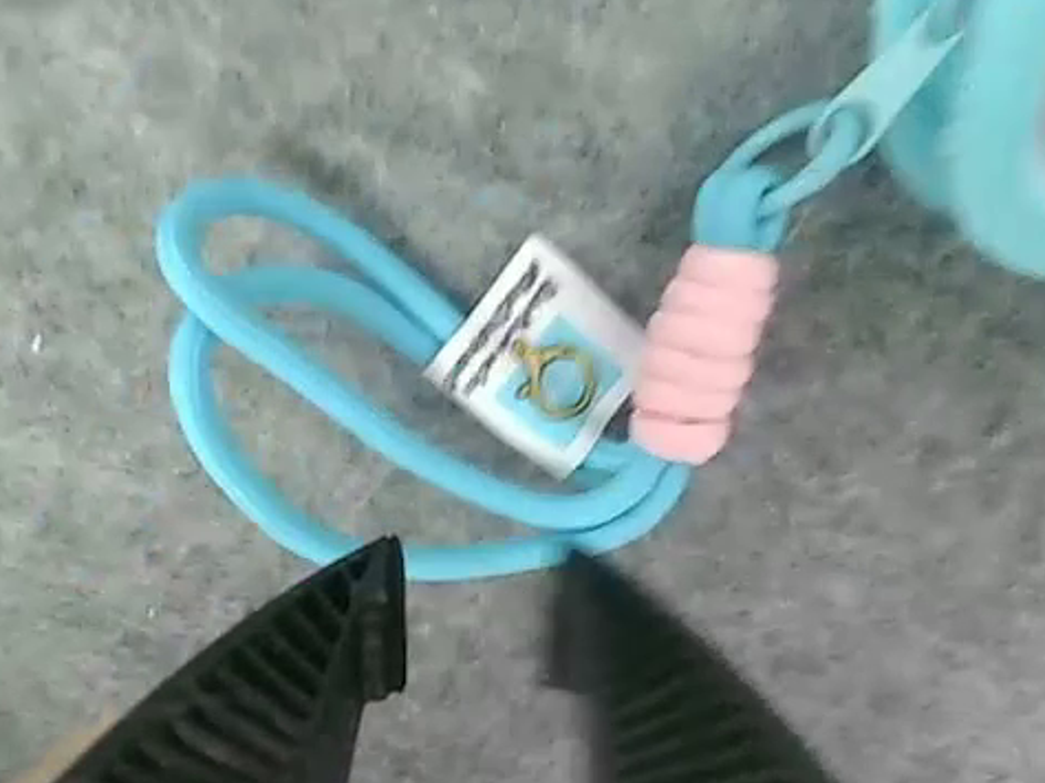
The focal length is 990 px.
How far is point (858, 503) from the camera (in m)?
0.173
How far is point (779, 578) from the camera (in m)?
0.180
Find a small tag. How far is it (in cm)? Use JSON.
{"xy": [541, 360], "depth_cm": 16.0}
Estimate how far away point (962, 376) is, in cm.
16.2
